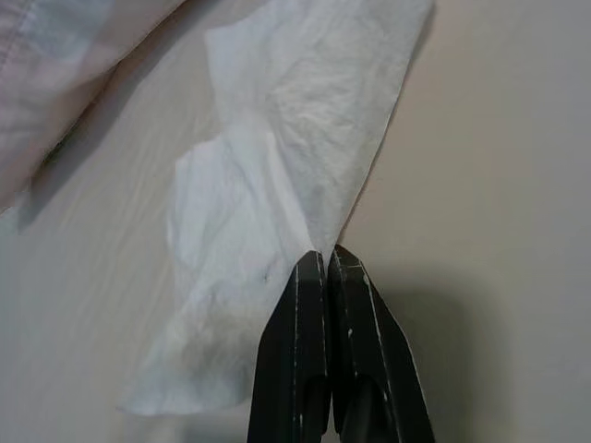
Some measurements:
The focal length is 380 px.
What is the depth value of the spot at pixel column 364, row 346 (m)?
Roughly 0.068 m

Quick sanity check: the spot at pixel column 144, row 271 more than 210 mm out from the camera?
No

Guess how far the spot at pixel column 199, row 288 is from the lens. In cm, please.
Roughly 13.2 cm

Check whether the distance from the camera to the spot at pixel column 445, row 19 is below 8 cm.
No

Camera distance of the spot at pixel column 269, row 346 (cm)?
Roughly 7.2 cm

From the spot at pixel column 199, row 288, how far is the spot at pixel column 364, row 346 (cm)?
Roughly 7.9 cm

